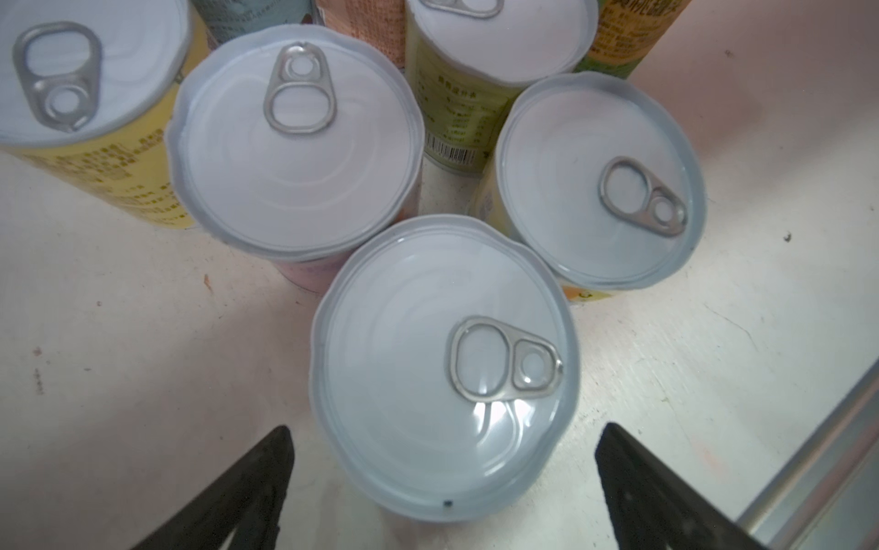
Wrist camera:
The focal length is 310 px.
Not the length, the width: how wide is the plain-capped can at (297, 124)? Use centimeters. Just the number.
7.5
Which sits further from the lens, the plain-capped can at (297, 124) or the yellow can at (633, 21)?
yellow can
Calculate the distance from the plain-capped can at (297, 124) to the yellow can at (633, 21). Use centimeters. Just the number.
15.8
